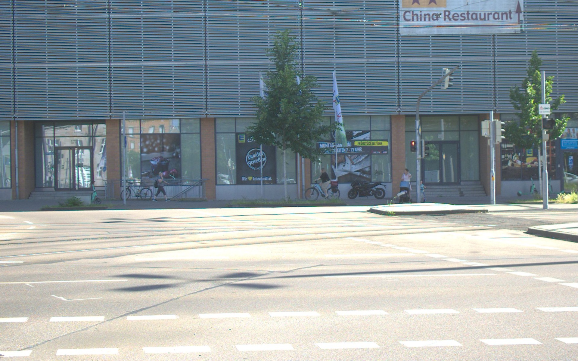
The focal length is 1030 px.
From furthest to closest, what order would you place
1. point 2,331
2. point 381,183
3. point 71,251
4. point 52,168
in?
point 52,168 > point 381,183 > point 71,251 > point 2,331

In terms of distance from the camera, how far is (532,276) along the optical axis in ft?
45.0

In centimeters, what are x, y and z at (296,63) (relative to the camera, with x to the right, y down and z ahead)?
(47, -535, 4895)

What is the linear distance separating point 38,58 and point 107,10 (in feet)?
15.4

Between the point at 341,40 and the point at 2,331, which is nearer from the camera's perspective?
the point at 2,331

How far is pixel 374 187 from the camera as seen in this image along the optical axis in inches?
2193

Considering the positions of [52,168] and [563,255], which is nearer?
[563,255]

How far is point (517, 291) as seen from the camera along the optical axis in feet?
39.8

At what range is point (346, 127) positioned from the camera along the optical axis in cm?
5020

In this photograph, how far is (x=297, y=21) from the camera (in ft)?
189

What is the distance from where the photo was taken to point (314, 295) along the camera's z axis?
11547 mm

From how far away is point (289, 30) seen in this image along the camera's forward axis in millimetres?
49069

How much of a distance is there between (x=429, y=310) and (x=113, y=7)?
163 ft

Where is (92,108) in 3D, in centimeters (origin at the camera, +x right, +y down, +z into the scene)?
(-1090, -379, 5777)

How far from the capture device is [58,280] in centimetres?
1323

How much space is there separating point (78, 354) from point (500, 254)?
9.96 metres

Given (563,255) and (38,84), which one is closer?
(563,255)

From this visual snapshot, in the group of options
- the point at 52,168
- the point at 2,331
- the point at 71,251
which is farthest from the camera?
the point at 52,168

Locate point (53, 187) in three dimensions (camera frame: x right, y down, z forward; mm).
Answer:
(-13664, 626, 60396)

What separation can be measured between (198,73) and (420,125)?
13294mm

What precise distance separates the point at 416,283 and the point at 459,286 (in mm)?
624

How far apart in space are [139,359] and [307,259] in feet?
27.1

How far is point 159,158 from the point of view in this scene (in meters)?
58.2
